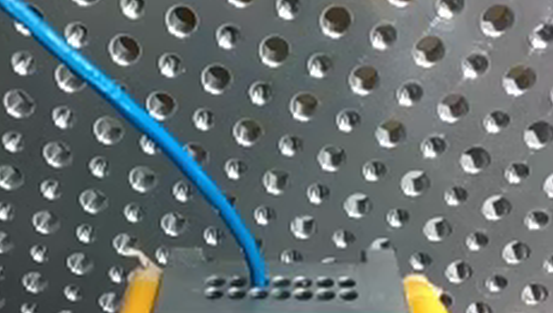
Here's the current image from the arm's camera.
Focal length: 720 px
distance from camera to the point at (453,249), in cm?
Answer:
About 25 centimeters
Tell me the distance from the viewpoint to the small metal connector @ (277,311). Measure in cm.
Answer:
About 11 centimeters
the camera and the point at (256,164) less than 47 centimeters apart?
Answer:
Yes
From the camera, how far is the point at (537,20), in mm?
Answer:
About 207 millimeters
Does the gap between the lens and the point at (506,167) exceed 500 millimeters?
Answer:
No
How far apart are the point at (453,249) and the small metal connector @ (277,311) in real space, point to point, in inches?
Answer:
About 6 inches
